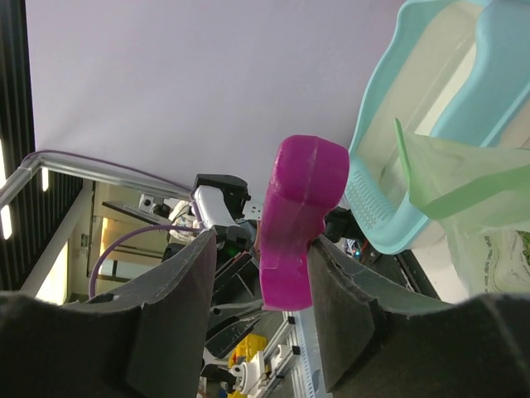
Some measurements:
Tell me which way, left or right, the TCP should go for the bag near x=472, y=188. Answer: Right.
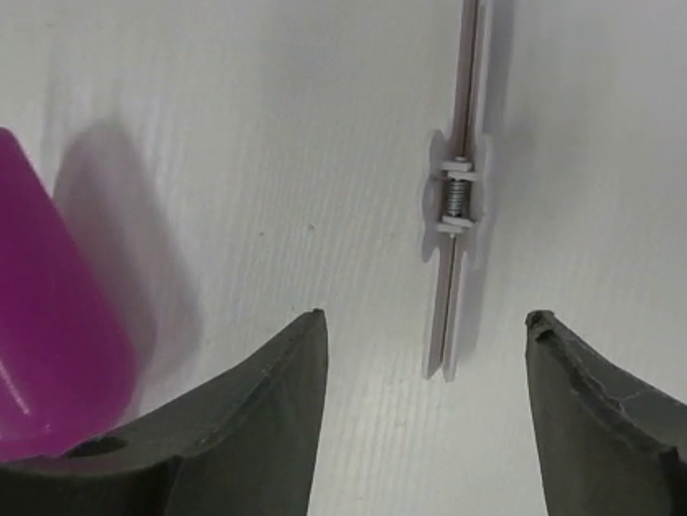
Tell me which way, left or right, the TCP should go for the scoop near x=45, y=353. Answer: Left.
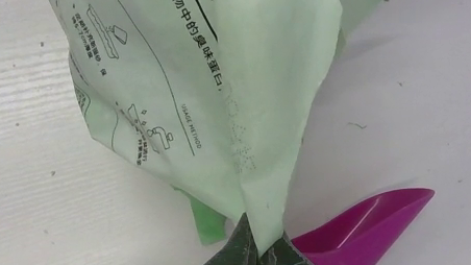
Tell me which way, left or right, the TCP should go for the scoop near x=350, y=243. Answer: Right.
